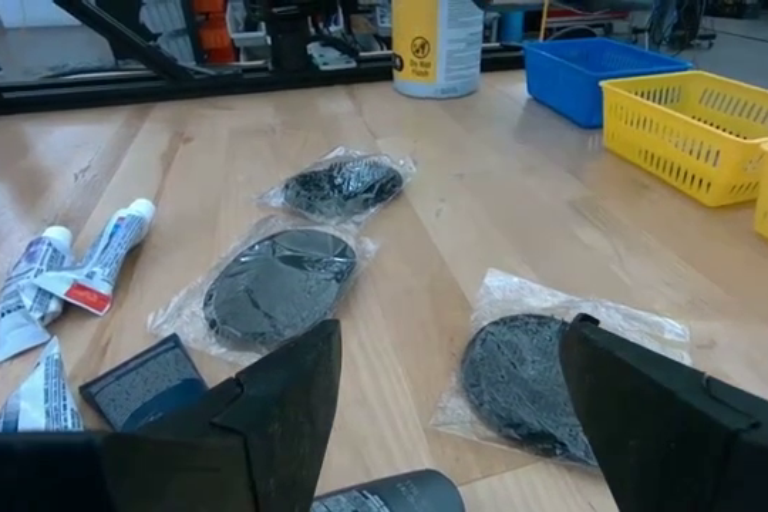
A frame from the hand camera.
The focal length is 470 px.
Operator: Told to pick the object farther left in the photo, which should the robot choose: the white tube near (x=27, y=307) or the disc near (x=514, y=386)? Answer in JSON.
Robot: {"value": "the white tube"}
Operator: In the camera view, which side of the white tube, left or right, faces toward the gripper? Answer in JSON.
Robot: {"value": "right"}
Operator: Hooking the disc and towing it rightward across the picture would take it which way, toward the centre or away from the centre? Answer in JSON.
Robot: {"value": "away from the centre"}
